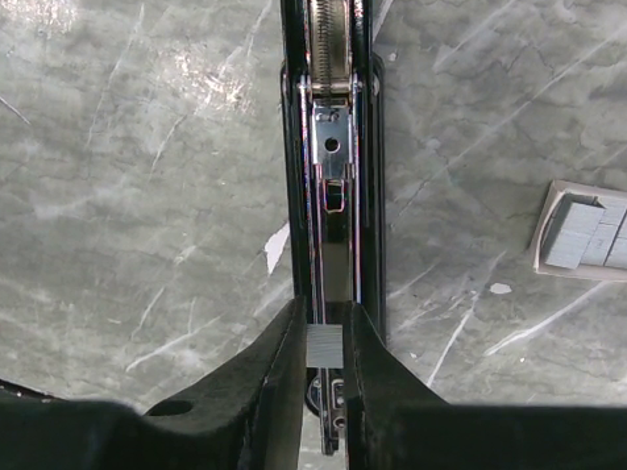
What depth does the camera see the spot at x=133, y=134 at?
0.180 m
Tell me the distance between the metal channel seen at x=329, y=173 and the spot at x=194, y=161.
0.056 m
Say the depth of the metal channel seen at x=329, y=173.
0.152 m
Depth estimate for the spot at x=194, y=161, please.
0.183 m
Is the spot at x=415, y=1 more distant from the camera than 0.1 m? Return a boolean.
True
